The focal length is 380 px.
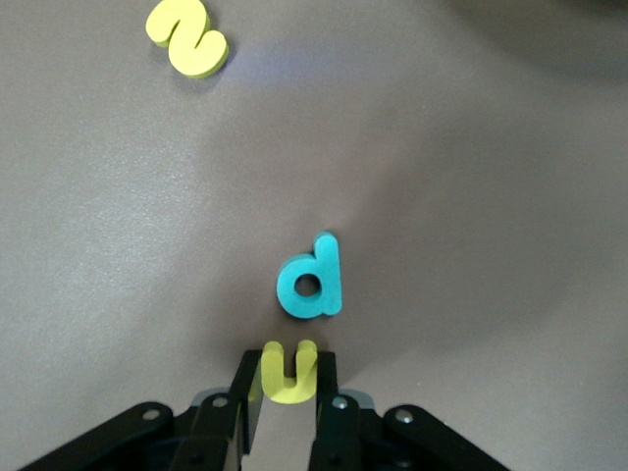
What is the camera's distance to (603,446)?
17.6cm

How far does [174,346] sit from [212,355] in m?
0.016

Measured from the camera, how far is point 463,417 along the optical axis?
0.168 metres

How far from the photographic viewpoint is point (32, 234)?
0.461 feet

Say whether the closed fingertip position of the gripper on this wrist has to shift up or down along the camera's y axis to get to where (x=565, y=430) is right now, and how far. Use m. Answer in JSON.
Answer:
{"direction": "down", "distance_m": 0.029}

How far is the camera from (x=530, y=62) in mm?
138

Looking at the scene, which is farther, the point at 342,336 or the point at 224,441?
the point at 342,336

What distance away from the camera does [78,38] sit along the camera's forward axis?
12.8 cm

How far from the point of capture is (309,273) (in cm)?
14.3

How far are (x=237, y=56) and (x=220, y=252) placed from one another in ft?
0.234

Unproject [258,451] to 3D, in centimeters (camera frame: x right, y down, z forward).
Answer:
(-2.5, 9.4, 16.5)

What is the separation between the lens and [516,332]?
0.530 ft

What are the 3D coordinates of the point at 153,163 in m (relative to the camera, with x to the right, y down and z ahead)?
(-0.059, -0.027, 0.138)

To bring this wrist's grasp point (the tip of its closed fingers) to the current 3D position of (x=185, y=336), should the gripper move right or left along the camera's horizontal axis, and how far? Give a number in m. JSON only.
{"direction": "left", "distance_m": 0.042}

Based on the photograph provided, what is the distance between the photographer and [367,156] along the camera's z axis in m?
0.143

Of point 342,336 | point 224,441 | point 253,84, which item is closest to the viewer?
point 224,441

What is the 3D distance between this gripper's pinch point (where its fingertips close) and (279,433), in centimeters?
2.6

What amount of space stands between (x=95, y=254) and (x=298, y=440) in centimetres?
11.4

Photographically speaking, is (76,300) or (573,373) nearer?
(76,300)

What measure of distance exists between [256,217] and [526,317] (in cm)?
12.1

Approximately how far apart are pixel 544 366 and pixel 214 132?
0.169m

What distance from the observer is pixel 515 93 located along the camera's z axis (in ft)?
0.461

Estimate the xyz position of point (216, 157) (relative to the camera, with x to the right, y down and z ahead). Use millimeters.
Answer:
(-37, -29, 139)

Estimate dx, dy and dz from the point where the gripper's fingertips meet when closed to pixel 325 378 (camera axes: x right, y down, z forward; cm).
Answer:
(1.4, -1.0, -2.9)

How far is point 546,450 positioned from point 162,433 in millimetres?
171

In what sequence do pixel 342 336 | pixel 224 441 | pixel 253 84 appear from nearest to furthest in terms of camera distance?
pixel 224 441
pixel 253 84
pixel 342 336

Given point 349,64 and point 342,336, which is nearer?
point 349,64
